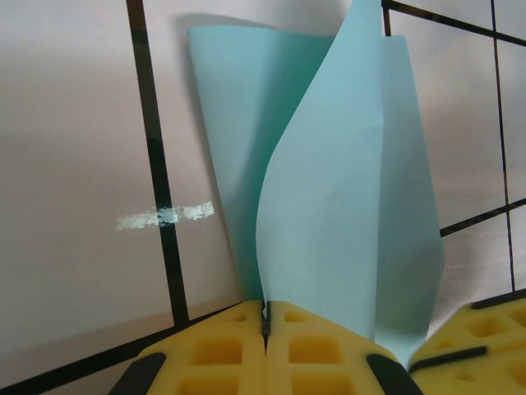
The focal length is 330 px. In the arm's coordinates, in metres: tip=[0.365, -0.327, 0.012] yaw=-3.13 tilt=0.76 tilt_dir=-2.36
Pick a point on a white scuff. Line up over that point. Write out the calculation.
White scuff: pixel (167, 216)
Where the gripper would land: (260, 315)
Error right in the picture ≈ -0.029 m
Error up in the picture ≈ 0.029 m
Picture right, in the arm's axes = (cos(yaw), sin(yaw)) = (cos(-3.13), sin(-3.13)) = (-1.000, -0.012)
Picture up, in the arm's axes = (-sin(yaw), cos(yaw)) = (0.012, -1.000)
Move = error right × picture right + error up × picture up = -0.029 × (-1.000, -0.012) + 0.029 × (0.012, -1.000) = (0.029, -0.029) m
Goal = tip + move = (0.365, -0.327) + (0.029, -0.029) = (0.394, -0.356) m
Distance to move = √(0.029² + (-0.029)²) = 0.041 m
Lined up to begin with (within 0.02 m)? 0.041 ≥ 0.02, so no
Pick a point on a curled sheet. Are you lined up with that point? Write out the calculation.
Curled sheet: pixel (313, 123)
Where the gripper would land: (260, 315)
Error right in the picture ≈ 0.017 m
Error up in the picture ≈ 0.058 m
Picture right, in the arm's axes = (cos(yaw), sin(yaw)) = (cos(-3.13), sin(-3.13)) = (-1.000, -0.012)
Picture up, in the arm's axes = (-sin(yaw), cos(yaw)) = (0.012, -1.000)
Move = error right × picture right + error up × picture up = 0.017 × (-1.000, -0.012) + 0.058 × (0.012, -1.000) = (-0.016, -0.058) m
Goal = tip + move = (0.365, -0.327) + (-0.016, -0.058) = (0.349, -0.385) m
Distance to move = √((-0.016)² + (-0.058)²) = 0.060 m
Lined up (within 0.02 m)? 0.060 ≥ 0.02, so no
